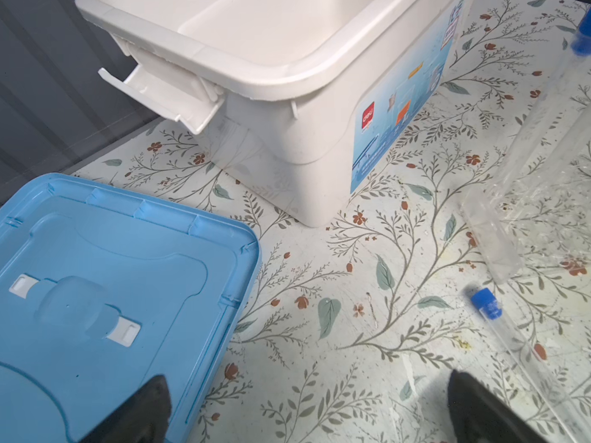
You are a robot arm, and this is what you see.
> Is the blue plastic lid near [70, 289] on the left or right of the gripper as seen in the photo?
left
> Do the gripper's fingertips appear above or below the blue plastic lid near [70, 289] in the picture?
Below
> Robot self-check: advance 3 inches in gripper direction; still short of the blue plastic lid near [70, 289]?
Yes
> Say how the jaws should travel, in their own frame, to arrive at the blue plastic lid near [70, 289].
9.3 inches left, 3.6 inches down, 6.7 inches forward
